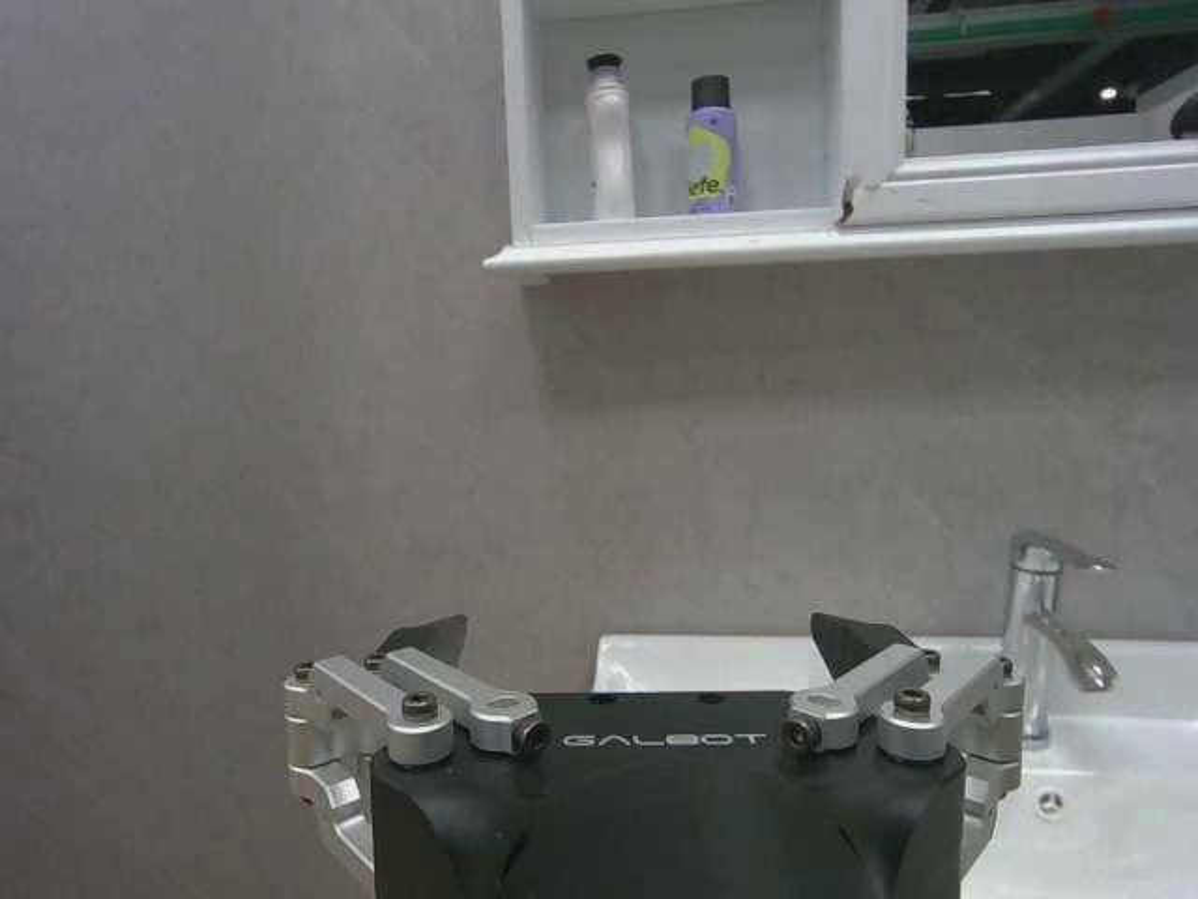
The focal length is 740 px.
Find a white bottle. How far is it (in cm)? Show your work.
Pixel: (611, 141)
Opposite edges: (603, 55), (616, 219)
Apparent span = sqrt((616 - 603)^2 + (219 - 55)^2) = 165 px
Real span: about 13.7 cm
Distance from the camera = focal length * real span / apparent span = 740 * 13.7 / 165 = 61.4 cm
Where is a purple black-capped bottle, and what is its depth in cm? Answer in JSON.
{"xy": [712, 150], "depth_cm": 59.7}
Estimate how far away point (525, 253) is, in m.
0.606
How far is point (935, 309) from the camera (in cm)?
67.3
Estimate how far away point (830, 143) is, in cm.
66.6
